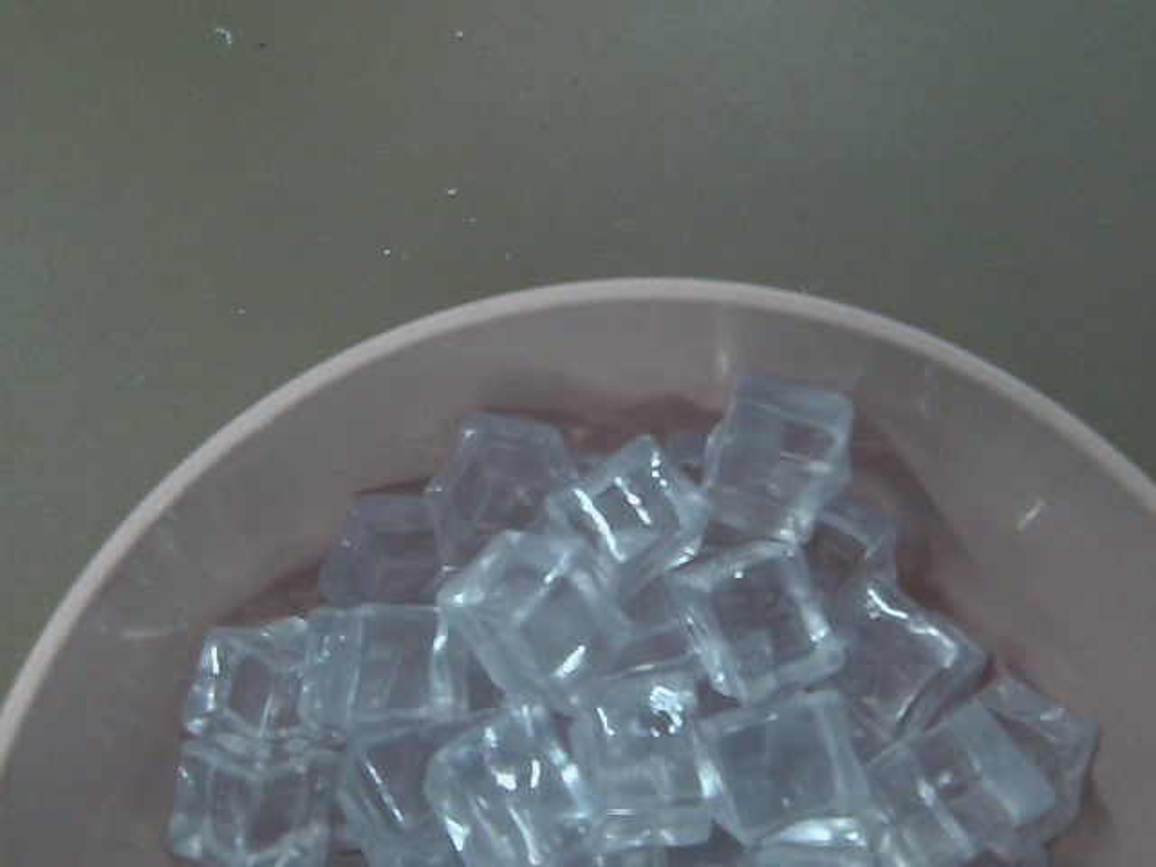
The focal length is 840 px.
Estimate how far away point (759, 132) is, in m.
0.242
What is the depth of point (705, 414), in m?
0.157
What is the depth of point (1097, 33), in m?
0.247
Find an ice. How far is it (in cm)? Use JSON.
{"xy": [777, 468], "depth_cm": 15.0}
